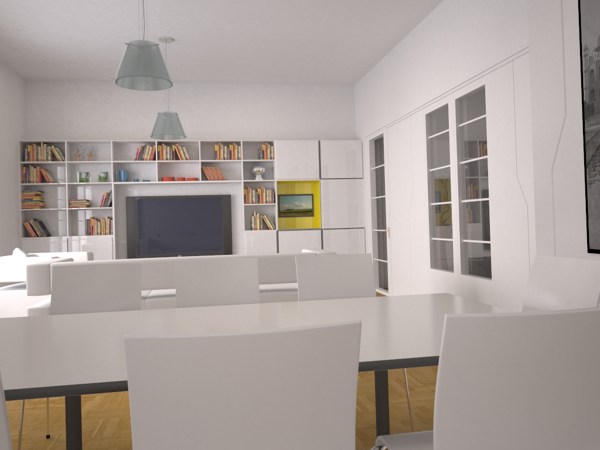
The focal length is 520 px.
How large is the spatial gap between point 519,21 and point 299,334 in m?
4.19

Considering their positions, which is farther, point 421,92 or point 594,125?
point 421,92

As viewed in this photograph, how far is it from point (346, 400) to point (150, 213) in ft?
25.0

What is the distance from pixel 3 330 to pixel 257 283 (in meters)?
1.32

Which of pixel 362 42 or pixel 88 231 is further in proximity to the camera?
pixel 88 231

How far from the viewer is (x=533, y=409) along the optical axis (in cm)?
119

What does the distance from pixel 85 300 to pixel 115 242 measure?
541cm

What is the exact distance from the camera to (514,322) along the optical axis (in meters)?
1.10

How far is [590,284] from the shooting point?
7.08ft

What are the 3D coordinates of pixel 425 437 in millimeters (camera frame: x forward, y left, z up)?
(1553, -374, -667)

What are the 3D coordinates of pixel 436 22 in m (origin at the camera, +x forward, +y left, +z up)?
(5.85, -1.54, 2.16)

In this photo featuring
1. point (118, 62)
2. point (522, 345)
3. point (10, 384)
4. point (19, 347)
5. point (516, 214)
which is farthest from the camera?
point (118, 62)

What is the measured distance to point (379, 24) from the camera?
6301 mm

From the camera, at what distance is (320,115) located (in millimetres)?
9013

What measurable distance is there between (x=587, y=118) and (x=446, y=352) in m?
2.82

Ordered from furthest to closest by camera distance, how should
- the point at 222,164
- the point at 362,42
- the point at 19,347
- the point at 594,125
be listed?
the point at 222,164, the point at 362,42, the point at 594,125, the point at 19,347

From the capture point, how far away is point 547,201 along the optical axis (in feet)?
12.4

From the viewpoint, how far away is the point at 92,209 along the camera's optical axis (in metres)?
8.23

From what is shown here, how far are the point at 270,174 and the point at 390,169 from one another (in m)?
2.22

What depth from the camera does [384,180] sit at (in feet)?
28.3

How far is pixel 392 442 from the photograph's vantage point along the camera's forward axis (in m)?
1.52

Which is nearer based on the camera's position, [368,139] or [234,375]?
[234,375]

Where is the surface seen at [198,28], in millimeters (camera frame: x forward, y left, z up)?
(6263, 1219, 2239)
